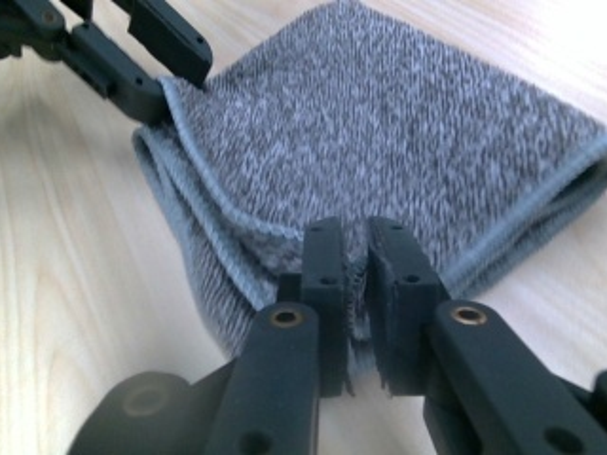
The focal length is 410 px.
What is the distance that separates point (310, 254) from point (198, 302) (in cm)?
7.8

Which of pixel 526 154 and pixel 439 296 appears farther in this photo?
pixel 526 154

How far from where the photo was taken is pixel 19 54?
154 millimetres

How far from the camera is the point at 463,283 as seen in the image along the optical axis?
119mm

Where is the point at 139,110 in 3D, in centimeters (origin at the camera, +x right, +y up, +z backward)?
(-6.5, 4.6, -16.6)

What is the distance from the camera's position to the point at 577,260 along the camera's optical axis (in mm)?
130

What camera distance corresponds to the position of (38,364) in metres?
0.152

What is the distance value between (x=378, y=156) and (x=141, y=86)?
9.3cm

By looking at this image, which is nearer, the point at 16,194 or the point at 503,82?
the point at 503,82

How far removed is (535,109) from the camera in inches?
5.22

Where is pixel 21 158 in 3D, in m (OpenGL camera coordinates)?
(-0.151, 0.037, -0.225)

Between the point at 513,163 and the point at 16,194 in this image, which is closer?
the point at 513,163

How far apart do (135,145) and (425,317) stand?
0.167 m

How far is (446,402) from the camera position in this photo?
0.067m

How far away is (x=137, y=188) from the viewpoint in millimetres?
193

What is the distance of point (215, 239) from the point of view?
0.141m

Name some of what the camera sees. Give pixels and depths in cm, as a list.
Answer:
- cloth (391,122): 15.5 cm

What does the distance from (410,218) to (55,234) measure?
158 millimetres
